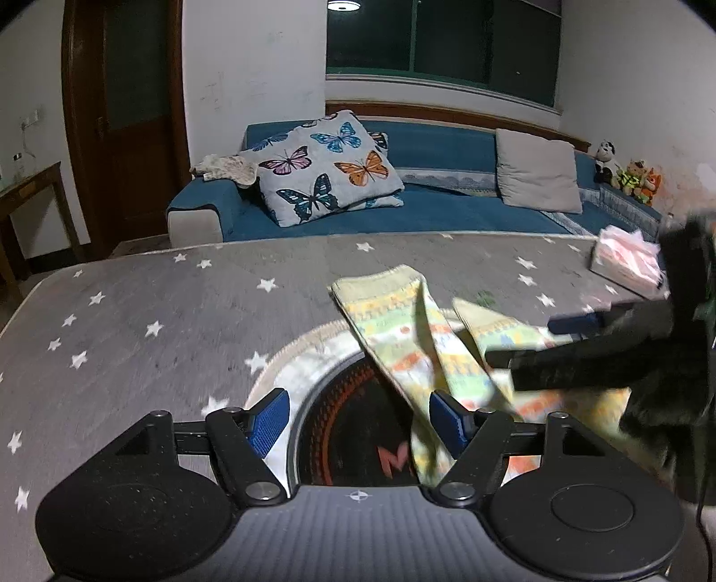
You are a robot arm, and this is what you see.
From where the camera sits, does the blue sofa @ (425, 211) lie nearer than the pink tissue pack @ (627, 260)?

no

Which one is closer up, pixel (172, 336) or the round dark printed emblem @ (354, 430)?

the round dark printed emblem @ (354, 430)

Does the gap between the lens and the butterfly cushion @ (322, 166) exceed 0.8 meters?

yes

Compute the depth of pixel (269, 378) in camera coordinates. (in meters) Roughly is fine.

0.27 meters

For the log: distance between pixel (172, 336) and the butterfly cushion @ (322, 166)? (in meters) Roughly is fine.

1.20 meters

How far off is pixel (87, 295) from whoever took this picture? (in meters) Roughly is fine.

0.35 meters

